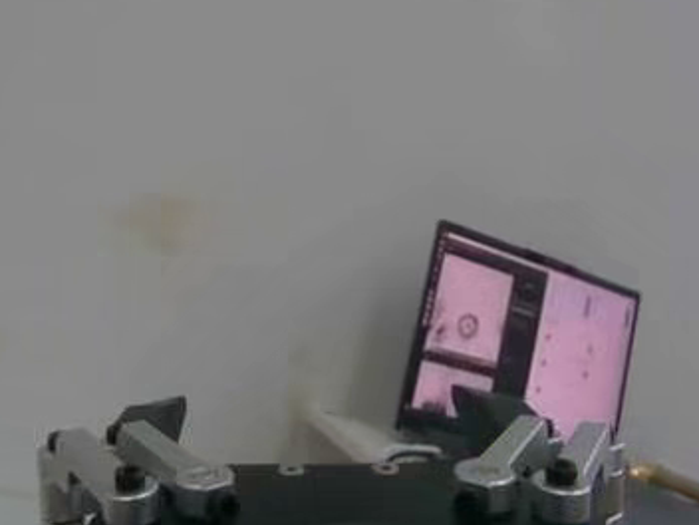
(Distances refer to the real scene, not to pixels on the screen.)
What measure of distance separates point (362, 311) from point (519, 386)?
218 millimetres

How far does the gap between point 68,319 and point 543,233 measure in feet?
2.098

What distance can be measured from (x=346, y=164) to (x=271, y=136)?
0.339 ft

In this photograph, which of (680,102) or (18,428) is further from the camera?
(680,102)

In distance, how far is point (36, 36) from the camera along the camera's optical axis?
671 mm

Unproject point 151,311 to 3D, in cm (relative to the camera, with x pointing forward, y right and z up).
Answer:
(73.1, -22.6, -5.5)

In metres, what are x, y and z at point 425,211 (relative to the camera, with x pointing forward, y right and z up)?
(0.871, 0.098, 0.067)

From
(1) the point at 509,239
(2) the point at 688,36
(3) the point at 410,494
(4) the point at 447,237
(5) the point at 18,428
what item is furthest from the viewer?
(2) the point at 688,36

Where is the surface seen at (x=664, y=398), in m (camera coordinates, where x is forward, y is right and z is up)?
(1.051, 0.482, -0.209)

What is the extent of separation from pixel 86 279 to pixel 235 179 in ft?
0.671

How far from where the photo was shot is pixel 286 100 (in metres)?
0.788

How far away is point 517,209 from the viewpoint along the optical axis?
3.044 feet

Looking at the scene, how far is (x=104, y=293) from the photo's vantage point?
0.710 m

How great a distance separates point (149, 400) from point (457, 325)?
1.223 ft

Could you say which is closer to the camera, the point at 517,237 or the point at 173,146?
the point at 173,146

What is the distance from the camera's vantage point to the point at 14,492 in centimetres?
65.8

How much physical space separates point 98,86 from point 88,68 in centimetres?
2.2

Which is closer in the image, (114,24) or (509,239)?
(114,24)

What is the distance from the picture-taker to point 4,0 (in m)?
0.657

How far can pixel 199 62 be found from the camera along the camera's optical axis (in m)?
0.743

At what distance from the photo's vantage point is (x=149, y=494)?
0.468 ft

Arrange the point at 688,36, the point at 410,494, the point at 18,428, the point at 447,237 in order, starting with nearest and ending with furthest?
1. the point at 410,494
2. the point at 18,428
3. the point at 447,237
4. the point at 688,36

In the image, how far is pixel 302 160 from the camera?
79.9 cm
